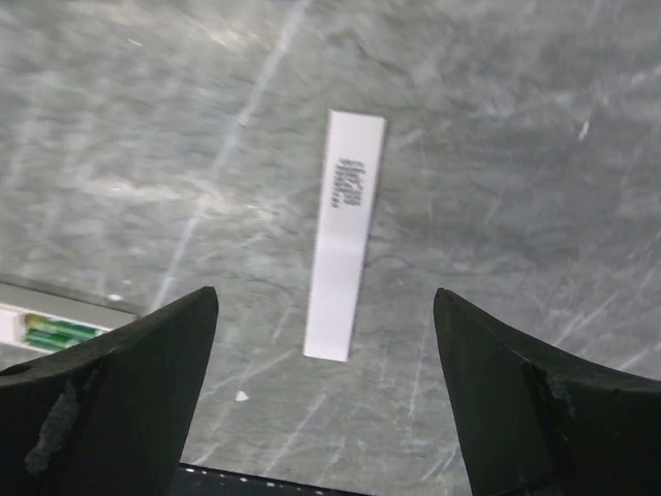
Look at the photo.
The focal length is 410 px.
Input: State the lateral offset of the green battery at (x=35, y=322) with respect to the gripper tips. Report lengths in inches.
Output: left: 7.0 in
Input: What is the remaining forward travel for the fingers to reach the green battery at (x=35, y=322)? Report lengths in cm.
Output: 3.7 cm
